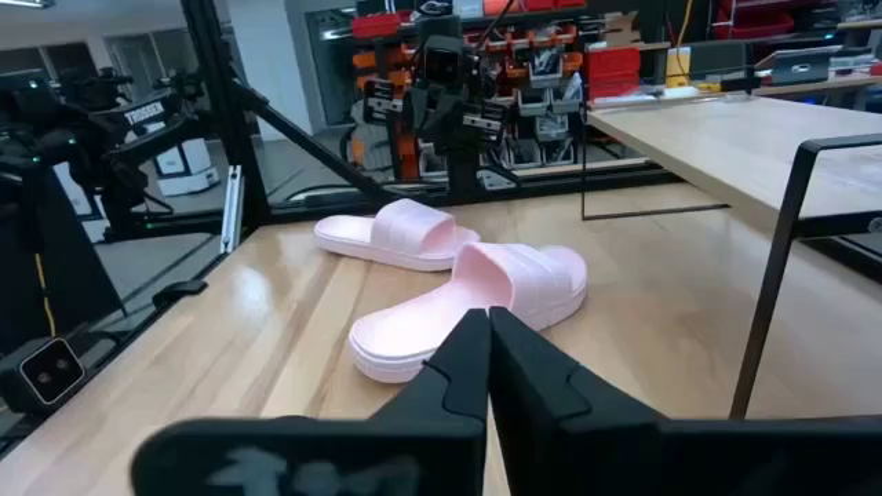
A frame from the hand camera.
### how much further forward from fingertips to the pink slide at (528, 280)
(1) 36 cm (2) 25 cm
2

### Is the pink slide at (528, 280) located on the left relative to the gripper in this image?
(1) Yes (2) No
2

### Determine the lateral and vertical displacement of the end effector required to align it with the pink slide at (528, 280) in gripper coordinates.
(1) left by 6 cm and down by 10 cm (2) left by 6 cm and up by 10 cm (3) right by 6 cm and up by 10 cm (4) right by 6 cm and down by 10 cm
4

